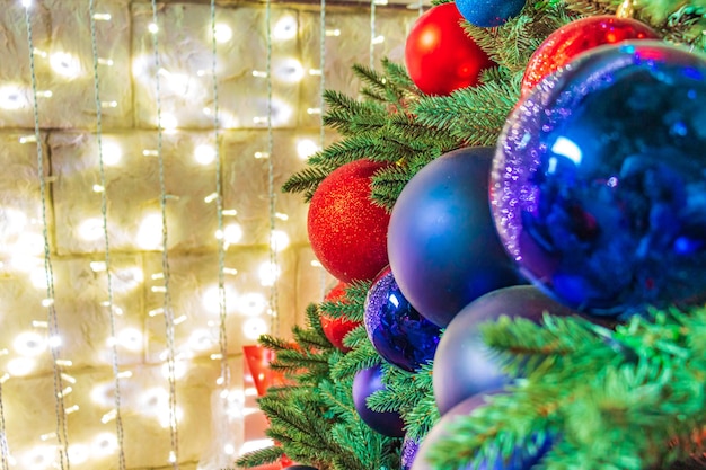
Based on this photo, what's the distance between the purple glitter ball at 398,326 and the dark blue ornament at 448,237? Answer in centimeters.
14.9 cm.
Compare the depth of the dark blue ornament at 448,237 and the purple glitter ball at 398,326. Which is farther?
The purple glitter ball.
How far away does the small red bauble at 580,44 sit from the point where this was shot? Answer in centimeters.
58.1 cm.
